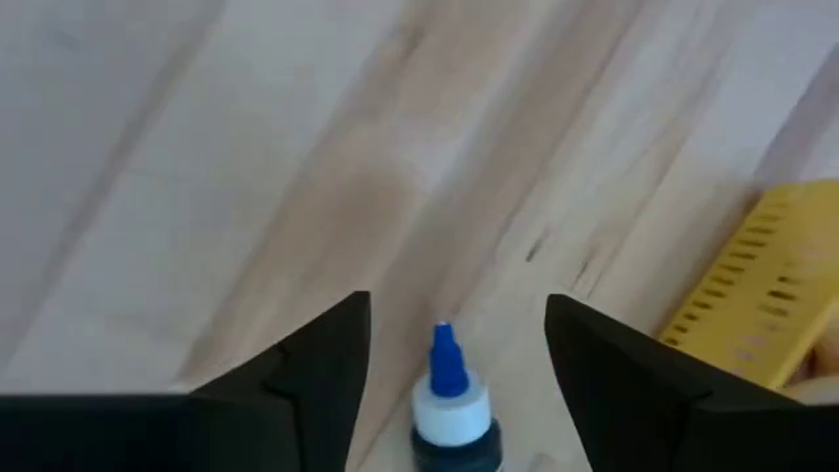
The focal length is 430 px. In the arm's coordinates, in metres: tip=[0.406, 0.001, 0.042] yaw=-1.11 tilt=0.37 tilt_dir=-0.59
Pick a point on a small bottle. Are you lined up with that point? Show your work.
Small bottle: pixel (455, 434)
Where the gripper would land: (402, 263)
Offset right in the image ≈ 0.010 m
Offset up in the image ≈ -0.055 m
Image right, in the arm's axes = (cos(yaw), sin(yaw)) = (cos(-1.11), sin(-1.11)) = (0.445, -0.896)
Image up, in the arm's axes = (-sin(yaw), cos(yaw)) = (0.896, 0.445)
Move = offset right × image right + offset up × image up = 0.010 × (0.445, -0.896) + (-0.055) × (0.896, 0.445) = (-0.045, -0.033) m
Target = tip + move = (0.406, 0.001) + (-0.045, -0.033) = (0.361, -0.032) m
Length of the move = √((-0.045)² + (-0.033)²) = 0.056 m
Lined up (within 0.02 m)? 0.056 ≥ 0.02, so no
